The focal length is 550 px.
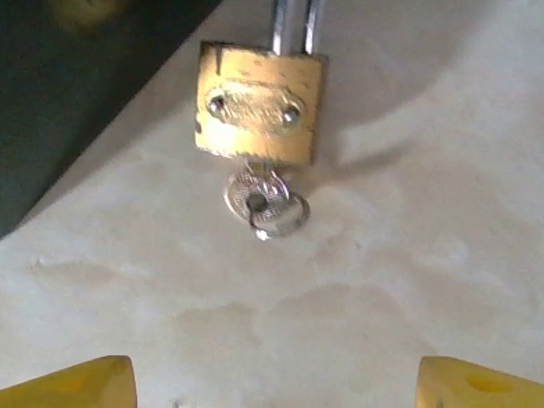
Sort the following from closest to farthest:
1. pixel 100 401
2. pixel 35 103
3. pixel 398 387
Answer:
pixel 100 401 → pixel 35 103 → pixel 398 387

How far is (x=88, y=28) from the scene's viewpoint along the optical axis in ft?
0.333

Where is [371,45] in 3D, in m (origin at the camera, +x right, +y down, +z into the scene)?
(0.026, -0.042, 0.142)

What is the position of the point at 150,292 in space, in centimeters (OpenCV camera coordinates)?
(-3.1, 2.2, 13.9)

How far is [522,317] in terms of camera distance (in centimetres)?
13.7

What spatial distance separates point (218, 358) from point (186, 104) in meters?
0.065

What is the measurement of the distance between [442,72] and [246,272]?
0.238 feet

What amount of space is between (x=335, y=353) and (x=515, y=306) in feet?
0.153

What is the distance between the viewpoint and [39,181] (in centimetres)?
13.2

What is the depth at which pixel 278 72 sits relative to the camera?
12.1 cm

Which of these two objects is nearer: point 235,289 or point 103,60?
point 103,60

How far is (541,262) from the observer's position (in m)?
0.138

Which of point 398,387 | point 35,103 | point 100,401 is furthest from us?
point 398,387

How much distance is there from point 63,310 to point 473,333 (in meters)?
0.103

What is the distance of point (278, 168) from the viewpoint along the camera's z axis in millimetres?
140

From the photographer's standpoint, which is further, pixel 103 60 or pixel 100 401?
pixel 103 60

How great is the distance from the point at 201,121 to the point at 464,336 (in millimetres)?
83

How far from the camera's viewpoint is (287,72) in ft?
0.395

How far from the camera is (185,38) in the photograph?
140 mm

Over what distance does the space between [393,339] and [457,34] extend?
0.265 ft

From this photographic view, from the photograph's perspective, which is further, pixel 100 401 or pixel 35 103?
pixel 35 103

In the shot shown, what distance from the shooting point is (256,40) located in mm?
143

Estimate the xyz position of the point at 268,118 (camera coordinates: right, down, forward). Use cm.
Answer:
(-0.1, -2.0, 12.4)
